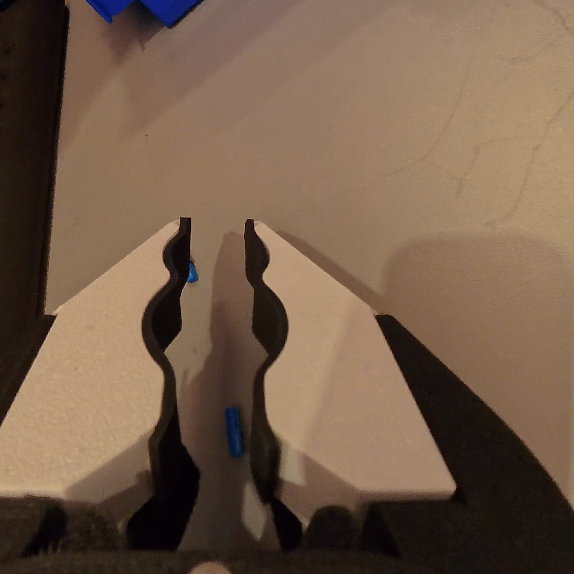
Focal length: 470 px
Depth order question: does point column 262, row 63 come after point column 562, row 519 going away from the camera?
yes
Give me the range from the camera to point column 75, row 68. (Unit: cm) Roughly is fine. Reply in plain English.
About 26 centimeters from the camera.
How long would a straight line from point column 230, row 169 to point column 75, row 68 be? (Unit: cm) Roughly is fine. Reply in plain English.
About 15 centimeters, straight-line.
